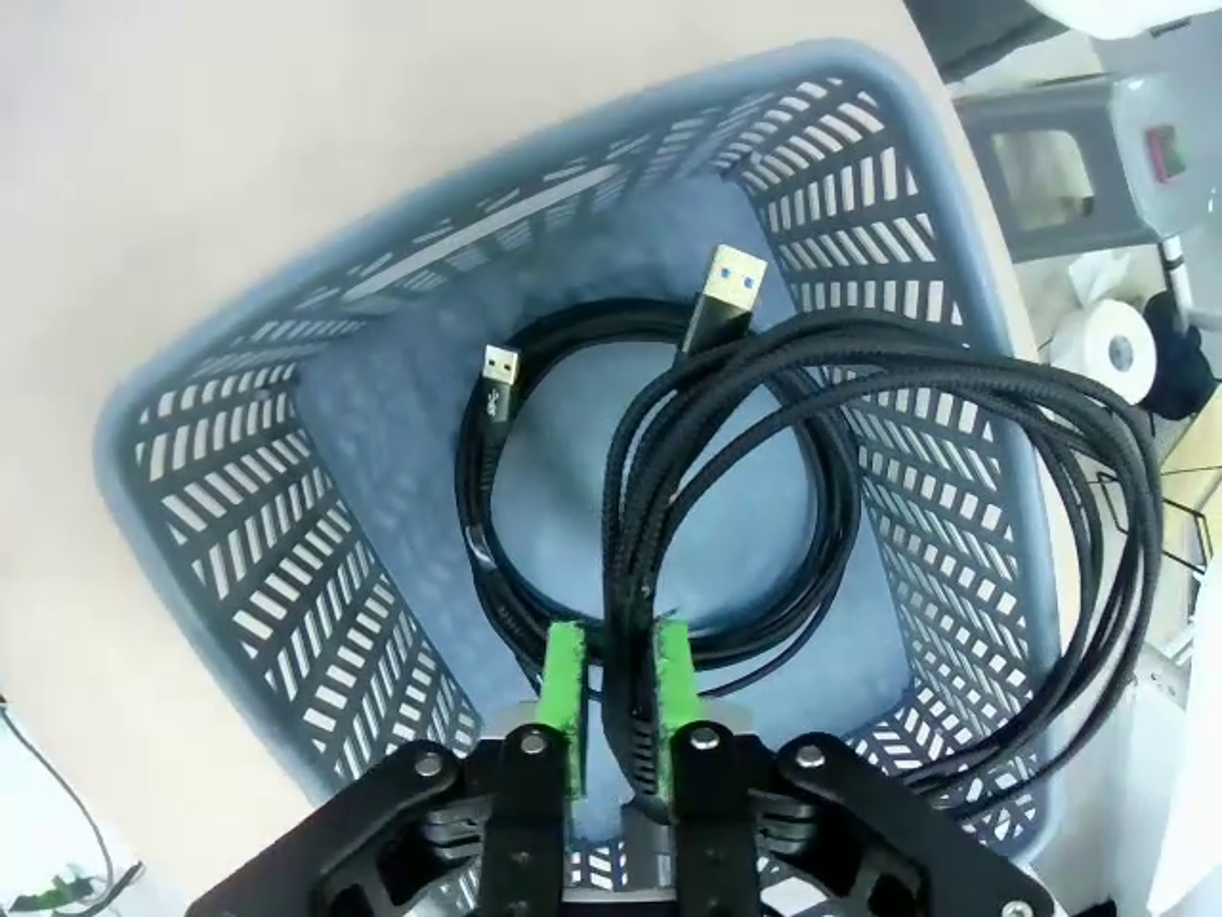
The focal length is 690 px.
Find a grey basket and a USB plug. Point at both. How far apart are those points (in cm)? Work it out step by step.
Grey basket: at (252, 545), depth: about 19.1 cm
USB plug: at (718, 323), depth: about 14.6 cm
Gap across the image: about 14.4 cm
Depth gap = 19.1 - 14.6 = 4.5 cm
Total distance = sqrt(gap across the image^2 + depth gap^2) = sqrt(14.4^2 + 4.5^2) = 15.1 cm
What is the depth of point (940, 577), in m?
0.247
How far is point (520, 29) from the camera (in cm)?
23.2
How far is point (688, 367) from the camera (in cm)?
14.4
